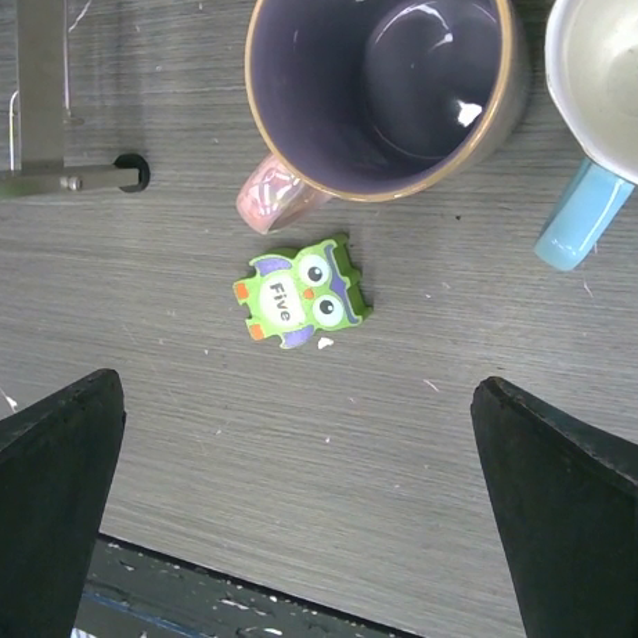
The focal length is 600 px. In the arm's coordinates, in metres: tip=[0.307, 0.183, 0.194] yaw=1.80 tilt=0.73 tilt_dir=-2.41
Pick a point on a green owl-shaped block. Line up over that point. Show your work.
Green owl-shaped block: at (301, 298)
Where the gripper would land: (438, 267)
Offset right in the picture ≈ -0.071 m
Offset up in the picture ≈ -0.019 m
Picture right, in the arm's axes = (cos(yaw), sin(yaw)) = (cos(1.80), sin(1.80)) = (-0.227, 0.974)
Picture up, in the arm's axes = (-sin(yaw), cos(yaw)) = (-0.974, -0.227)
Move = offset right · picture right + offset up · picture up = -0.071 · (-0.227, 0.974) + (-0.019) · (-0.974, -0.227) = (0.035, -0.065) m
New position = tip + move = (0.307, 0.183) + (0.035, -0.065) = (0.342, 0.118) m
Distance to move = √(0.035² + (-0.065)²) = 0.074 m
Lined up before moving (within 0.02 m)? 0.074 ≥ 0.02, so no
